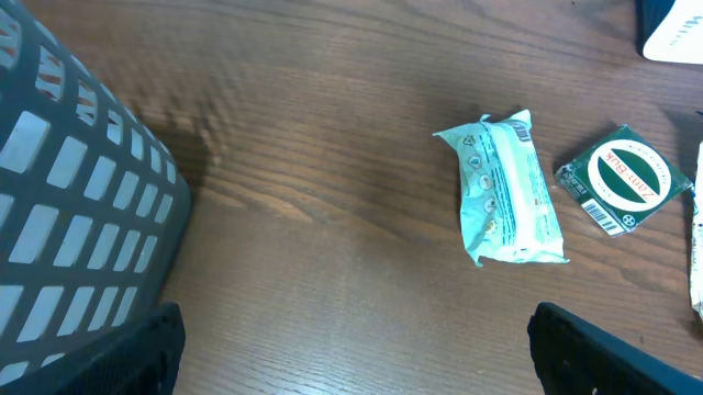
Operator: how wide would u say the small green box is
Tell me briefly.
Robot: Around 2.5 inches, I'd say.
